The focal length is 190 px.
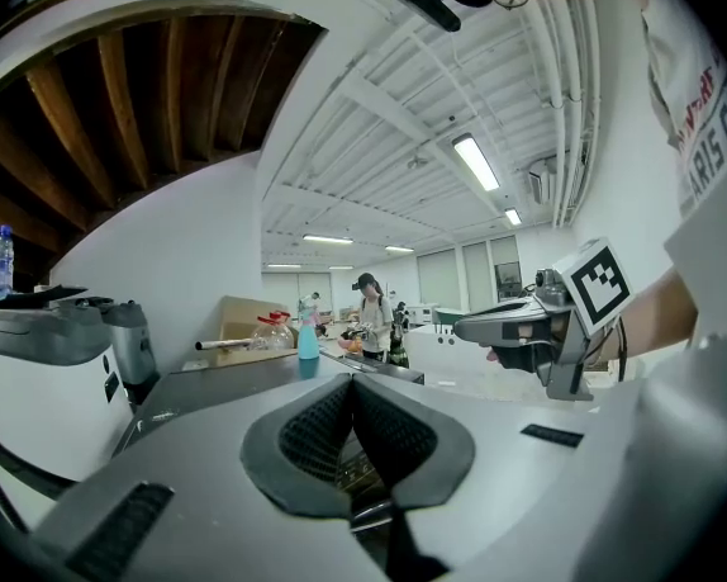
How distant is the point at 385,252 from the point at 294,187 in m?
3.075

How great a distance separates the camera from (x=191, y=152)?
3.048 ft

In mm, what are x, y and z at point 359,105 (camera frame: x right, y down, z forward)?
(-14, -1520, 1183)

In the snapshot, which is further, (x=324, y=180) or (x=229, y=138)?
(x=324, y=180)

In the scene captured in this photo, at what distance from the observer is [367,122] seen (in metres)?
1.403

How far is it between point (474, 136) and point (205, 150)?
2.529 m

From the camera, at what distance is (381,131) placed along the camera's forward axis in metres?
1.523

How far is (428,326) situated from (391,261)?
2.222m

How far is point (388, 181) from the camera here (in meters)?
2.479

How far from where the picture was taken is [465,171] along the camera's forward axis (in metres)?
1.979

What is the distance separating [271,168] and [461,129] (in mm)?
1863

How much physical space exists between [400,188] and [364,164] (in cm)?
84.6

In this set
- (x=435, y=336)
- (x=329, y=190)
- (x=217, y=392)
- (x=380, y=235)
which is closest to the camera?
(x=217, y=392)

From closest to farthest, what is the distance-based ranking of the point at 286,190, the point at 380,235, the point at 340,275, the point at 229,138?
the point at 229,138 < the point at 286,190 < the point at 380,235 < the point at 340,275

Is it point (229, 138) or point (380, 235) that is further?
point (380, 235)

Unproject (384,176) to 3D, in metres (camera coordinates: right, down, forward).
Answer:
(0.300, -1.547, 2.348)

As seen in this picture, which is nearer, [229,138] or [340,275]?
[229,138]

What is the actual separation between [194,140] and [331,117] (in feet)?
3.735

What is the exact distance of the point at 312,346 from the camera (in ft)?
2.238

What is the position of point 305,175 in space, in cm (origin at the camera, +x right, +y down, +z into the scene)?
(-72.0, -146.3, 211.9)

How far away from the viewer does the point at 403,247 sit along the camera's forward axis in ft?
15.494

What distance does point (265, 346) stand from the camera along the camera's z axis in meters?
0.931

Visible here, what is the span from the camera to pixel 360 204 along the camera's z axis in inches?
121.75
